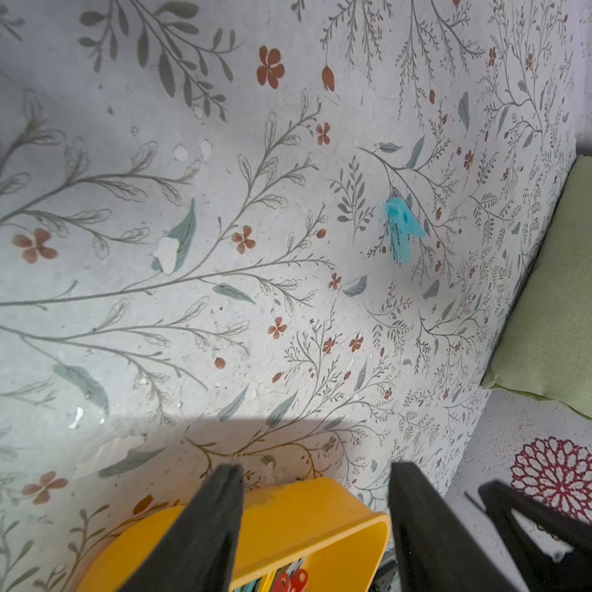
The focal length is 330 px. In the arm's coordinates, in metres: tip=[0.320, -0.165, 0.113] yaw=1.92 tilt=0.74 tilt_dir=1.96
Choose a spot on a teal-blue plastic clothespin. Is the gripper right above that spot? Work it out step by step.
Teal-blue plastic clothespin: at (401, 220)
Spot straight below the gripper: (178, 328)
Error right in the image ~ 0.185 m
Error up in the image ~ 0.022 m
Image right, in the arm's axes = (cos(yaw), sin(yaw)) = (cos(1.92), sin(1.92)) = (-0.342, 0.940)
Image up, in the arm's axes = (-sin(yaw), cos(yaw)) = (-0.940, -0.342)
Move = error right * image right + error up * image up = 0.185 * (-0.342, 0.940) + 0.022 * (-0.940, -0.342) = (-0.084, 0.166) m
Target = tip + move = (0.320, -0.165) + (-0.084, 0.166) = (0.236, 0.001) m
Length of the move = sqrt((-0.084)**2 + 0.166**2) = 0.186 m
Lined up (within 0.02 m)? 0.186 >= 0.02, so no
